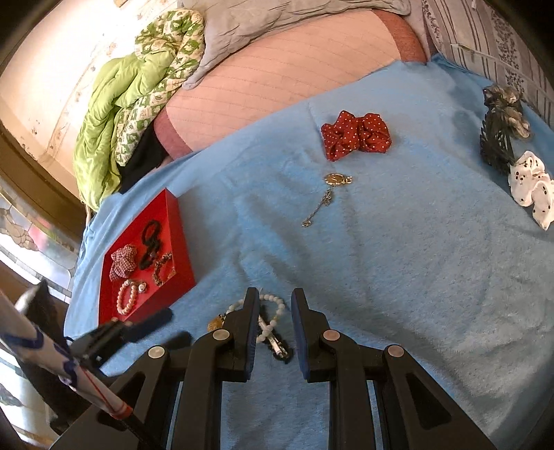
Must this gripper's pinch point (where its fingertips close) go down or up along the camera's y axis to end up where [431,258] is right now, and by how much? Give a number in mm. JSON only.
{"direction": "up", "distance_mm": 20}

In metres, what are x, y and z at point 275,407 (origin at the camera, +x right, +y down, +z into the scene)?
(0.002, 0.139, 0.134)

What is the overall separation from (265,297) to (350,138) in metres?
0.20

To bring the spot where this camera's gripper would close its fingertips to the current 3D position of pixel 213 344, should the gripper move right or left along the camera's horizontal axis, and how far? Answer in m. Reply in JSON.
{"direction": "left", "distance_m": 0.024}

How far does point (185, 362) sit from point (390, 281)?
6.06 inches

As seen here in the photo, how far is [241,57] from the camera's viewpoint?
369 mm

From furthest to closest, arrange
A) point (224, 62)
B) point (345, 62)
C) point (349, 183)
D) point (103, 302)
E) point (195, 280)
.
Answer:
point (224, 62)
point (345, 62)
point (103, 302)
point (195, 280)
point (349, 183)

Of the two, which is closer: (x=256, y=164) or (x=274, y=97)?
(x=256, y=164)

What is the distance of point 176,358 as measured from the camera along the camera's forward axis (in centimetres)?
6.6

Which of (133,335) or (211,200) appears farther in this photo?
(211,200)

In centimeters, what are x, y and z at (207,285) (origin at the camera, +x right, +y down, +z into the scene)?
(-7.8, 5.6, 24.2)

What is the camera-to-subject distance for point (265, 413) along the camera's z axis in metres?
0.13

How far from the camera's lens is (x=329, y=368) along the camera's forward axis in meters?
0.06

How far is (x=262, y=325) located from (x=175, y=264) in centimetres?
13.6

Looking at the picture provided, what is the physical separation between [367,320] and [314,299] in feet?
0.16

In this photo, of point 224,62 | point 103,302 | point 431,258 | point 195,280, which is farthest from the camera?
point 224,62

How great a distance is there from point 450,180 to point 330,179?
0.468ft

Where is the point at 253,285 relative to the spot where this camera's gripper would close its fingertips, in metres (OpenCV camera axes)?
(-0.021, 0.011, 0.084)

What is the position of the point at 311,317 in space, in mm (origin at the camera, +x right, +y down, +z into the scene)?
(18, 36, 92)

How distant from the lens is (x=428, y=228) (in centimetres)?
15.3

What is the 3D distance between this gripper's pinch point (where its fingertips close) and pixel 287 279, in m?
0.07

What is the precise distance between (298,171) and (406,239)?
0.17 meters

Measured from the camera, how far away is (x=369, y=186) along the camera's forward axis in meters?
0.21

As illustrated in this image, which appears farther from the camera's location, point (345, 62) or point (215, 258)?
point (345, 62)

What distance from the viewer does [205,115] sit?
46.0 cm

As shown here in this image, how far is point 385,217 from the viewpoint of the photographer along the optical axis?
0.18 metres

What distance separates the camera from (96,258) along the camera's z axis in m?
0.48
